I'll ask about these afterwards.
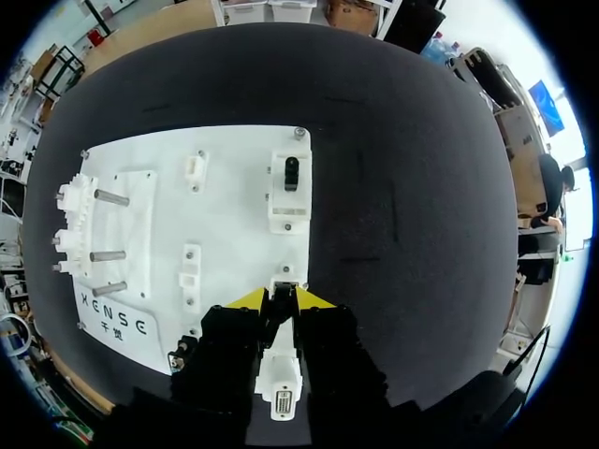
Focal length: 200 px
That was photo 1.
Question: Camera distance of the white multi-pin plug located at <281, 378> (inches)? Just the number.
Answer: 4

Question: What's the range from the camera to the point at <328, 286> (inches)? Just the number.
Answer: 6

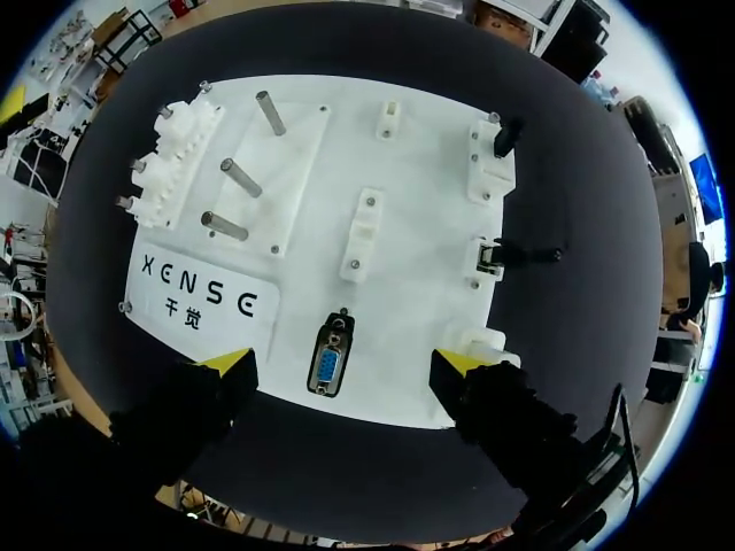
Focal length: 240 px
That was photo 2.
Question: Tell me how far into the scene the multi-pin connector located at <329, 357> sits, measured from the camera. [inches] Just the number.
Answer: 4

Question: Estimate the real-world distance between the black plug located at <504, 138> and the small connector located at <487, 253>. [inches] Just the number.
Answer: 3

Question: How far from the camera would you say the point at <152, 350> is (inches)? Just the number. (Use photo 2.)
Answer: 6

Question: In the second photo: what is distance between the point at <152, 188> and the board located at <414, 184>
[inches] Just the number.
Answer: 8

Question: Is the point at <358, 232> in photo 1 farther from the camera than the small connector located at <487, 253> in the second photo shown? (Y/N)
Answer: Y

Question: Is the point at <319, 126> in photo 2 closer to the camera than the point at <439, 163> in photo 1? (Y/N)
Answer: Y

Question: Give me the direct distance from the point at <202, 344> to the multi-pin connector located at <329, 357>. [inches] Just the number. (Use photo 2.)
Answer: 4

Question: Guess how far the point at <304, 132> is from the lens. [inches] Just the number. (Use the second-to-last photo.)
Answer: 6

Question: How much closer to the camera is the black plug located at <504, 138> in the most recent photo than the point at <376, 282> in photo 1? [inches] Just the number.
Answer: 2

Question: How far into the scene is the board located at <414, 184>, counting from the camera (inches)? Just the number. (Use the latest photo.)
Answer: 6

